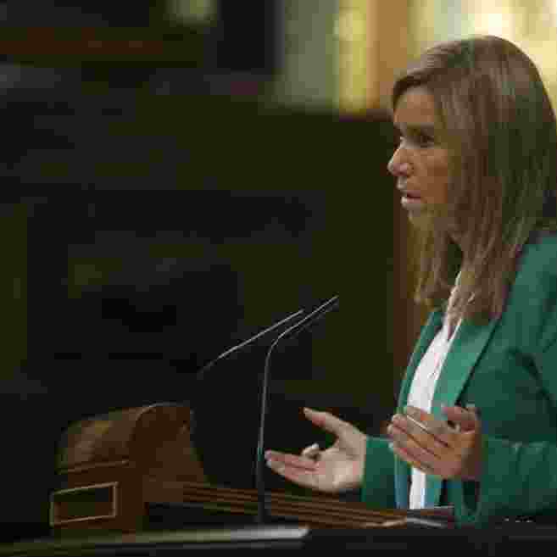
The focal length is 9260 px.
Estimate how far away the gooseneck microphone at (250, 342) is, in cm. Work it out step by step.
Edges: (197, 372), (303, 309)
Real size across the view ~ 13.4 cm
Size in the image = sqrt((303 - 197)**2 + (372 - 309)**2) = 123 px
Depth = focal length * real size / size in the image = 9260 * 13.4 / 123 = 1008.8 cm
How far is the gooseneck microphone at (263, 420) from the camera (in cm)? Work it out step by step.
Edges: (332, 297), (257, 522)
Real size across the view ~ 25.7 cm
Size in the image = sqrt((332 - 257)**2 + (522 - 297)**2) = 237 px
Depth = focal length * real size / size in the image = 9260 * 25.7 / 237 = 1004.1 cm
